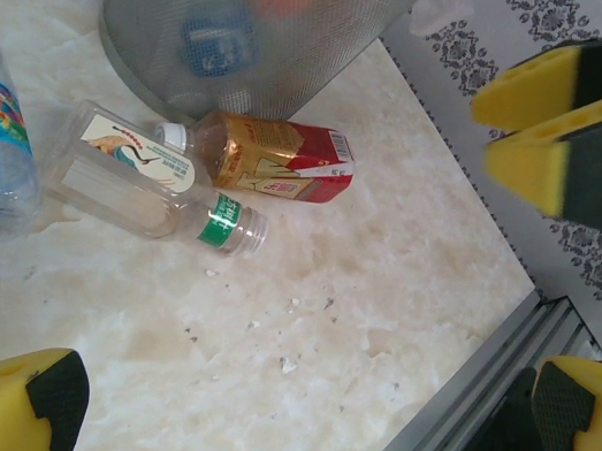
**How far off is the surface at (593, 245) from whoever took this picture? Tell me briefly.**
From where the picture was taken, the surface at (593, 245) is about 66.9 cm away.

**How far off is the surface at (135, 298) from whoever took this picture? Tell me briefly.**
From where the picture was taken, the surface at (135, 298) is about 32.3 cm away.

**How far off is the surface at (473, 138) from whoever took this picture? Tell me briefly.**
From where the picture was taken, the surface at (473, 138) is about 75.7 cm away.

